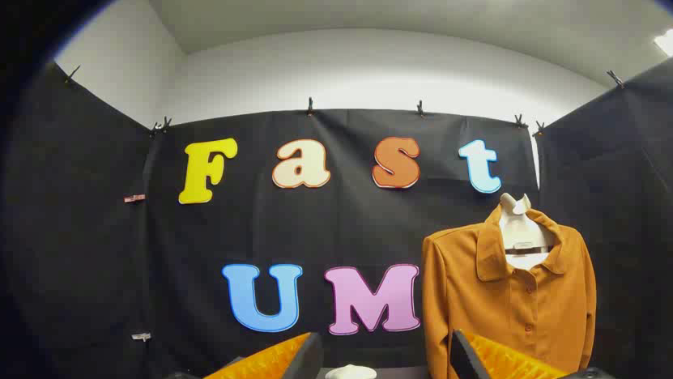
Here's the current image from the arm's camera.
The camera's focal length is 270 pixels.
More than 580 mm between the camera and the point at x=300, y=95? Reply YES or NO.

YES

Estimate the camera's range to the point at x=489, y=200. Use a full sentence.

From the viewpoint of this photo, the point at x=489, y=200 is 1020 mm away.

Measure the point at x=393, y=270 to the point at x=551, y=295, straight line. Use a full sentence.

As the crow flies, the point at x=393, y=270 to the point at x=551, y=295 is 606 mm.

